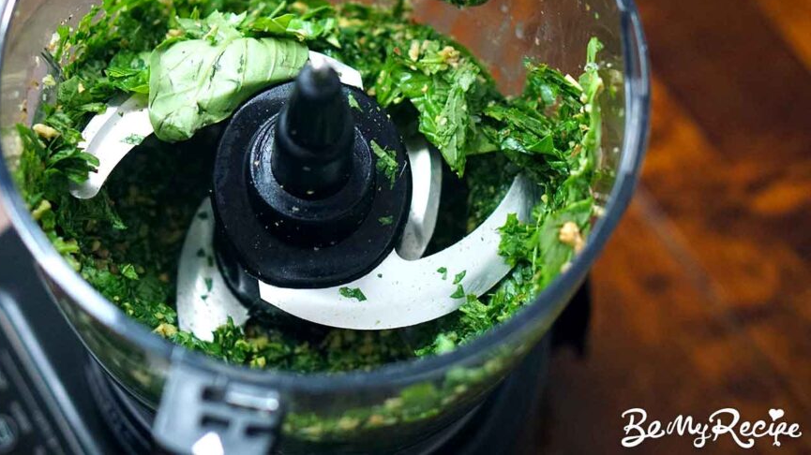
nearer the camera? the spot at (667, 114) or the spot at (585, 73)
spot at (585, 73)
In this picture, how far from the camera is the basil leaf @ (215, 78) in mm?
431
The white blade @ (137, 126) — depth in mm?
439
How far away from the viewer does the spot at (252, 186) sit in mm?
422
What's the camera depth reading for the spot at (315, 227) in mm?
420
